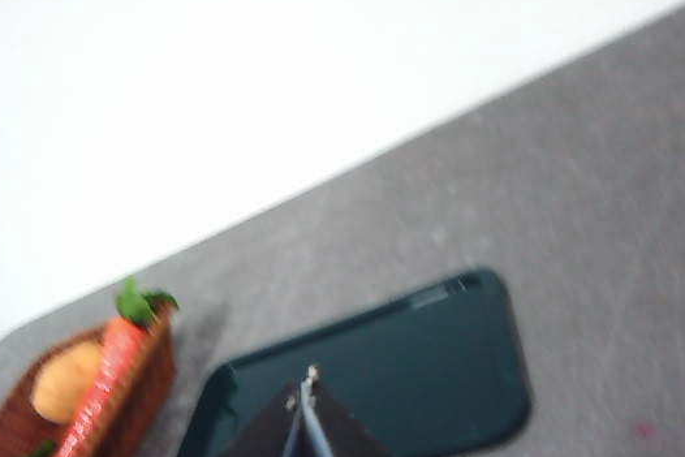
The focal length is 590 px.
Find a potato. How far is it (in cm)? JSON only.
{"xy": [64, 378], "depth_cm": 54.8}
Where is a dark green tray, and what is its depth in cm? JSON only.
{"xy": [426, 367], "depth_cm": 39.4}
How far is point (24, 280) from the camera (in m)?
0.972
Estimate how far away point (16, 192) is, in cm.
87.0
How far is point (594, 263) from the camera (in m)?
0.395
